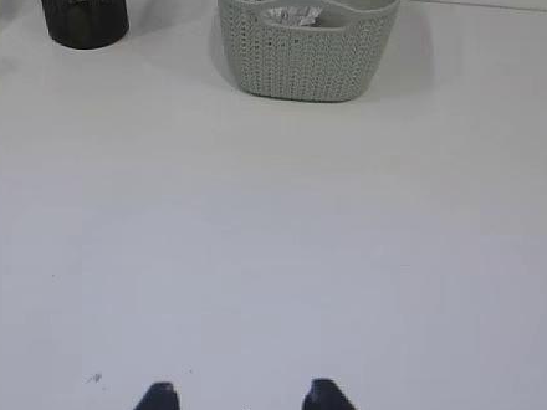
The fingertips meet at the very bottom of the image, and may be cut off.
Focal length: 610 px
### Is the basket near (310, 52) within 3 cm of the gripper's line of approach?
No

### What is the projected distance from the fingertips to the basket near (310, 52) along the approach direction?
~42.2 cm

